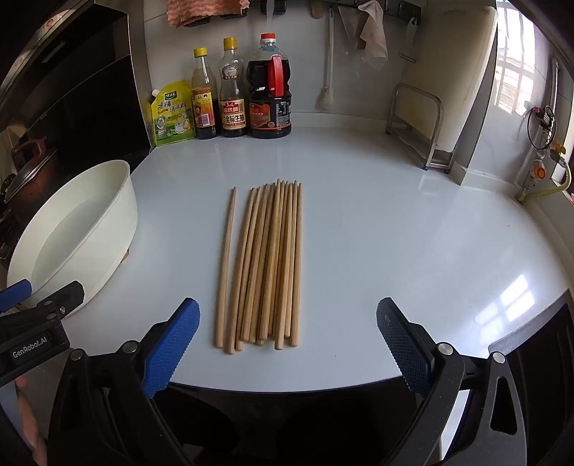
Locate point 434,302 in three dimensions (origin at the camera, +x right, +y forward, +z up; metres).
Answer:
(0.162, 0.200, -0.064)

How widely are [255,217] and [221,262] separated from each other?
0.256 feet

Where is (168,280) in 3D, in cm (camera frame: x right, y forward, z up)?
(-13.5, 22.0, -4.0)

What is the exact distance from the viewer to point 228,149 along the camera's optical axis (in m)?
0.443

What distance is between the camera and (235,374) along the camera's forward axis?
159mm

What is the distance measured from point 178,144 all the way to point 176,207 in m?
0.306

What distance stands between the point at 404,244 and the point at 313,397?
21.0cm

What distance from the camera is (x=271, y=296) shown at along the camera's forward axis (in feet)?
0.675

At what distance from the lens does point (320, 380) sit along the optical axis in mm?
157

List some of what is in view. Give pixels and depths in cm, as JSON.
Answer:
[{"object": "metal rack", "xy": [420, 125], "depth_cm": 38.8}, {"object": "yellow seasoning pouch", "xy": [172, 115], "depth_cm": 46.3}]

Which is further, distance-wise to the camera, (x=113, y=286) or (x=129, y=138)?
(x=129, y=138)

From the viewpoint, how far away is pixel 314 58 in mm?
403

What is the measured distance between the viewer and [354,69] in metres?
0.419

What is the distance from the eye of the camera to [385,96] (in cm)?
46.8

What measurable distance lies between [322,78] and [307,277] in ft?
1.698

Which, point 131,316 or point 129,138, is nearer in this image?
point 131,316

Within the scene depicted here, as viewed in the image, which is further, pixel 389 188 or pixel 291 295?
pixel 389 188

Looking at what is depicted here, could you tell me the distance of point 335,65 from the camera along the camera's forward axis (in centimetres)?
41.4
